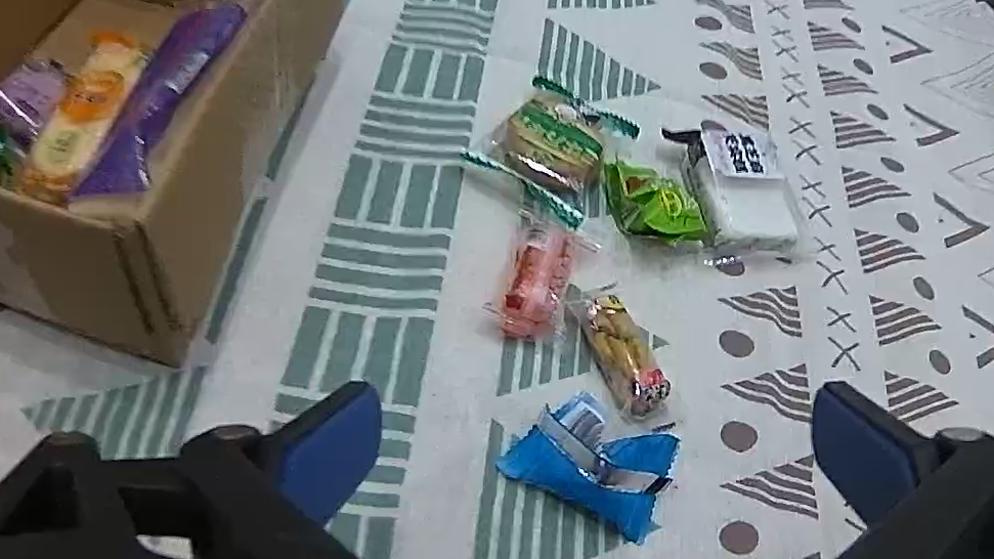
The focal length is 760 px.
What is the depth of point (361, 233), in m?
0.32
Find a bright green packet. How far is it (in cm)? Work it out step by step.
Position in the image: (654, 203)
Opposite edges: (605, 191), (705, 221)
Size in pixels = √((705 - 605)² + (221 - 191)²) = 104 px
Physical size ≈ 4.9 cm
Distance = focal length × physical size / size in pixels = 760 × 4.9 / 104 = 35.8 cm
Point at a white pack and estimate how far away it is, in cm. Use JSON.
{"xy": [741, 192], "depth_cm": 37.2}
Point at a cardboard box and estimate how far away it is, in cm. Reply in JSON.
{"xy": [47, 264], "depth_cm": 19.0}
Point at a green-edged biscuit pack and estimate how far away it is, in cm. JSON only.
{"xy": [554, 141], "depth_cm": 35.7}
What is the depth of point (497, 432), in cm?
28.1
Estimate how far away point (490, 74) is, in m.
0.40
